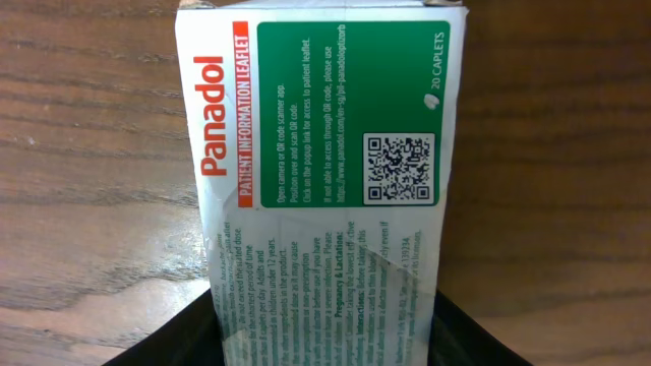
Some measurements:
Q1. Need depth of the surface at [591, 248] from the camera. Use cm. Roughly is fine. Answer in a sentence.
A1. The surface at [591, 248] sits 9 cm from the camera.

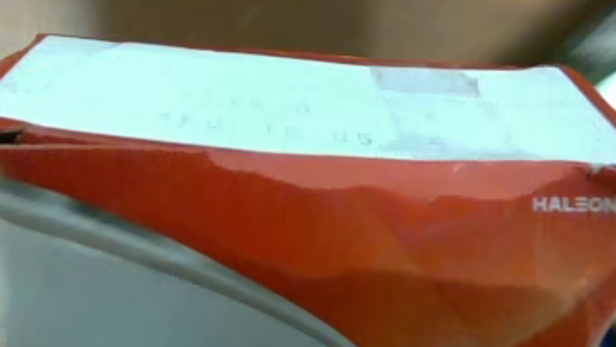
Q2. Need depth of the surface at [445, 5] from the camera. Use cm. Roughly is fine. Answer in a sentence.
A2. The surface at [445, 5] sits 15 cm from the camera.

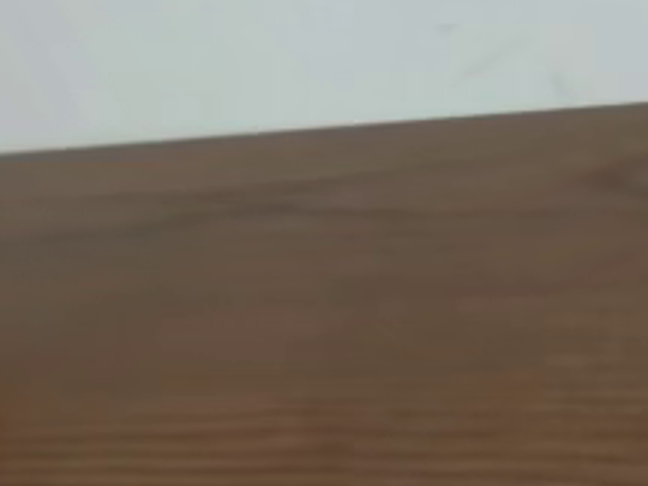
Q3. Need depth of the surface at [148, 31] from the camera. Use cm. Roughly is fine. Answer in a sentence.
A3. The surface at [148, 31] sits 67 cm from the camera.

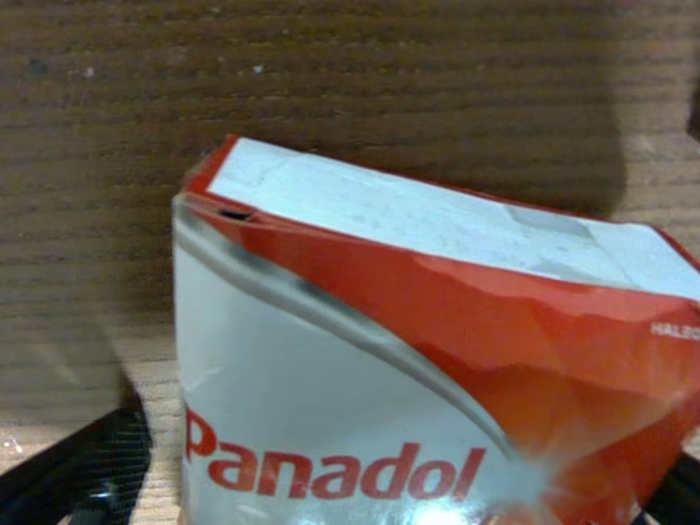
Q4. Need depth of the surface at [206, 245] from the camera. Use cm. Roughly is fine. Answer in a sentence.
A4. The surface at [206, 245] sits 5 cm from the camera.

